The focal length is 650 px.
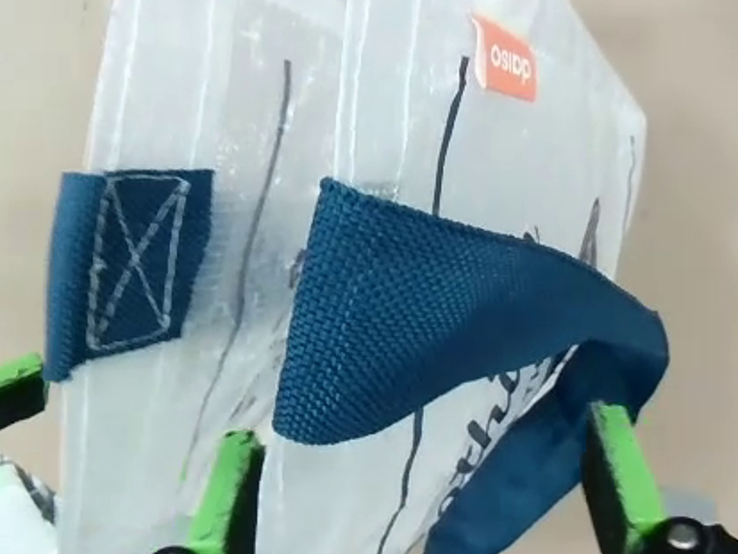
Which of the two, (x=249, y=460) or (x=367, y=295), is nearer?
(x=367, y=295)

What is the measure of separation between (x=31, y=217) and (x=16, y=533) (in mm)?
484

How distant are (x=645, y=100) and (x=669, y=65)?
2.5 centimetres

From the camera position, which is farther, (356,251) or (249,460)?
(249,460)

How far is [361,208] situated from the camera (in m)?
0.088

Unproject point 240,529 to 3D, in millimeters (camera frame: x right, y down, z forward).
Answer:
(-24, 47, 111)

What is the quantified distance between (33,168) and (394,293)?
0.469 m

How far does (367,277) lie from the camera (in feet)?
0.298

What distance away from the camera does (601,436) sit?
0.403ft

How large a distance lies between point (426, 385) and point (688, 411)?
0.304 meters

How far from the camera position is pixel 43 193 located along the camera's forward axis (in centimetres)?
46.7

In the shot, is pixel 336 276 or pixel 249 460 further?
pixel 249 460

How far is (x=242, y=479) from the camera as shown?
4.63 inches

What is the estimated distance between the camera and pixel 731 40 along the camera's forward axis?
0.990 ft

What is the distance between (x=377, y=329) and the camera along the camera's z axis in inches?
3.72

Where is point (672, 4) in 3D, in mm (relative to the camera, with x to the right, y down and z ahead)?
(169, -152, 309)

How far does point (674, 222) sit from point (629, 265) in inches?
1.40

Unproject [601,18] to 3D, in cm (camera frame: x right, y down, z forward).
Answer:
(12.9, -14.4, 32.3)

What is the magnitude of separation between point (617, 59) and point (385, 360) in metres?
0.296

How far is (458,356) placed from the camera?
0.115m

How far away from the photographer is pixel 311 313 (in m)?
0.091
